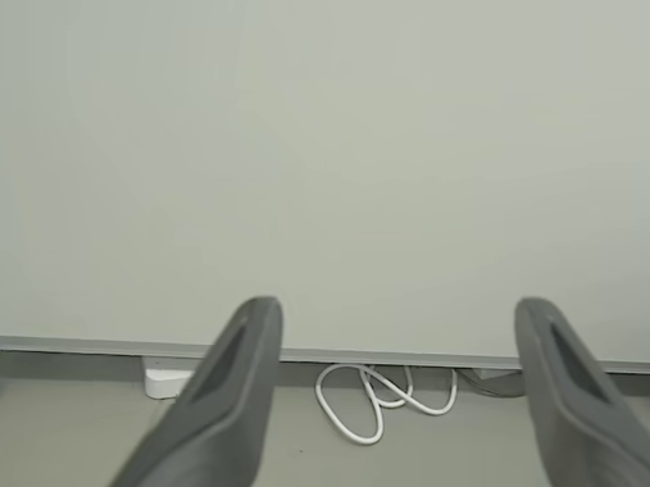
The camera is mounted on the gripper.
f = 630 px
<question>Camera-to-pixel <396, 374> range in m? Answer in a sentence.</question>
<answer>In this image, the depth of pixel <396, 374> is roughly 0.895 m.</answer>
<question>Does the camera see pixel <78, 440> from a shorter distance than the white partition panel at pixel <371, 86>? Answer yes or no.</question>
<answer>No</answer>
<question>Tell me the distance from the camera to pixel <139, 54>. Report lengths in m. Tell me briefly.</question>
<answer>The camera is separated from pixel <139, 54> by 0.646 m.</answer>
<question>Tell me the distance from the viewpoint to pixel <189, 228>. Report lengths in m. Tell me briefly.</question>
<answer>Judging by eye, pixel <189, 228> is 0.734 m from the camera.</answer>
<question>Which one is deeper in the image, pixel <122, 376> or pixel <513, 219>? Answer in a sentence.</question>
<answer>Out of pixel <513, 219> and pixel <122, 376>, the one further from the camera is pixel <122, 376>.</answer>
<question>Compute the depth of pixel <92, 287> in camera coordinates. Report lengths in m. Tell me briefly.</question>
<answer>From the lens, pixel <92, 287> is about 0.770 m away.</answer>
